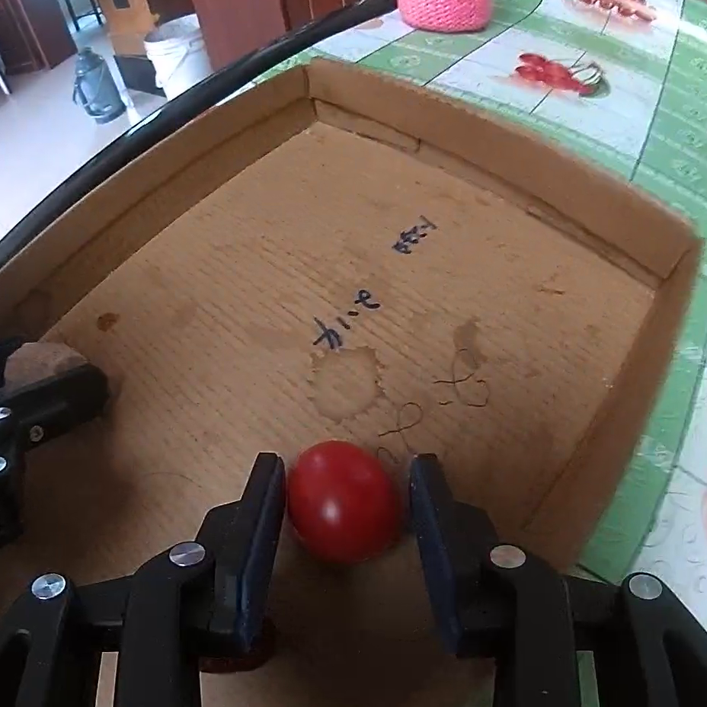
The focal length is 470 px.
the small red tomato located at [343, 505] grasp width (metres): 0.025
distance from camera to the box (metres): 0.177
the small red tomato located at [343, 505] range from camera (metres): 0.102
